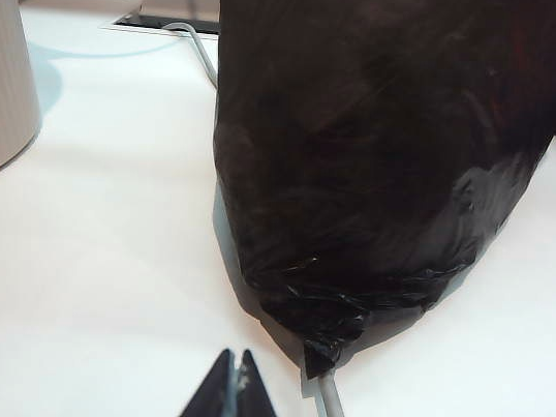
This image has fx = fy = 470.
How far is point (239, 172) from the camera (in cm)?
23.9
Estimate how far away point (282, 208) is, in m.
0.227
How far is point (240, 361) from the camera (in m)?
0.230
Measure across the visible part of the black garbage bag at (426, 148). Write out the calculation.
Actual span ≈ 20.1 cm
Opposite edges: (215, 148), (545, 148)
Span in the image = 545 - 215 = 330 px
